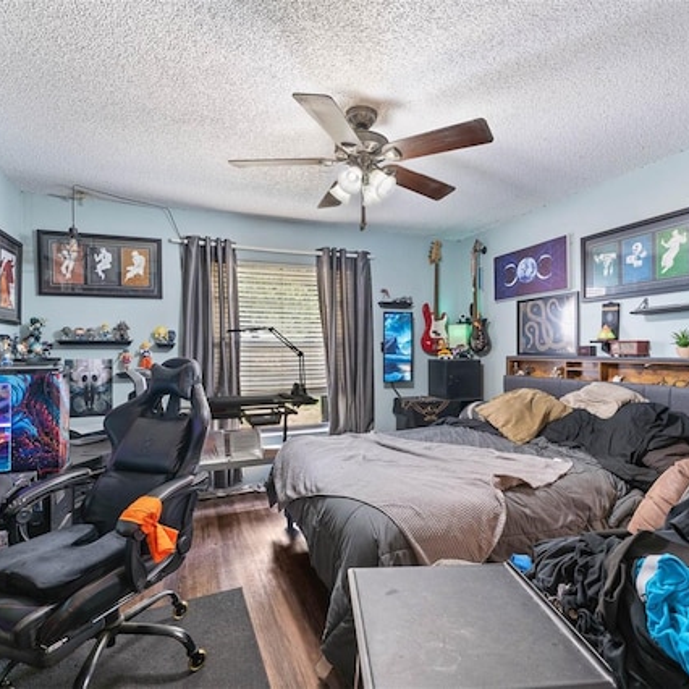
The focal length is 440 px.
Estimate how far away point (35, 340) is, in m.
3.45
